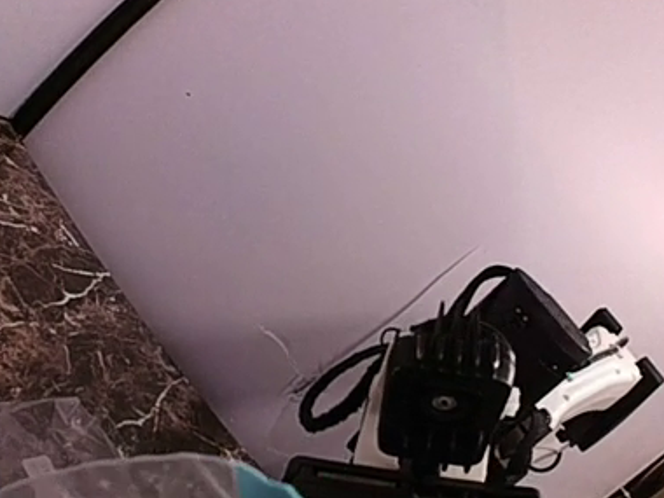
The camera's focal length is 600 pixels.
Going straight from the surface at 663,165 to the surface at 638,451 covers 40.0 cm.
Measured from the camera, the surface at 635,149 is 73.7 cm away.
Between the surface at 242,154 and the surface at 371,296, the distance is 26.6 cm.
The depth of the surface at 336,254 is 80.5 cm.
